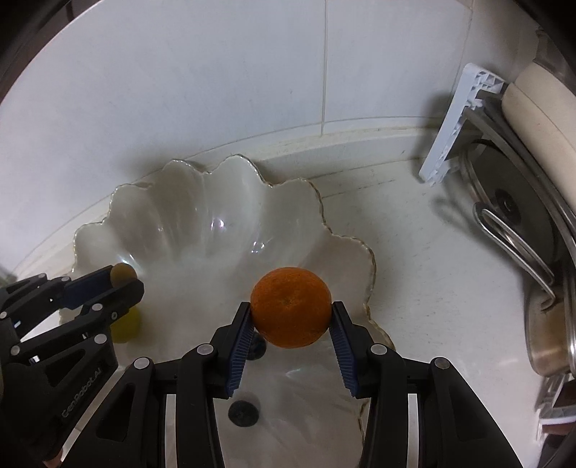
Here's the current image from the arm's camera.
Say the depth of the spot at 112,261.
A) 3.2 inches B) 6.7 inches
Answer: B) 6.7 inches
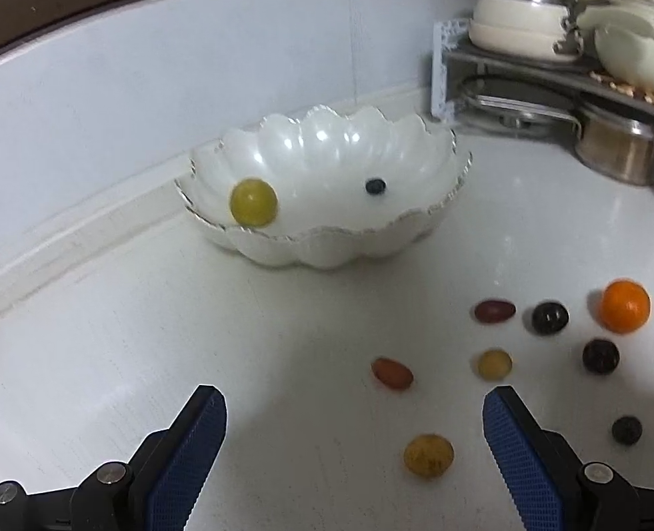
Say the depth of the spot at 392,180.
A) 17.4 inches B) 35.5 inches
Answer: A) 17.4 inches
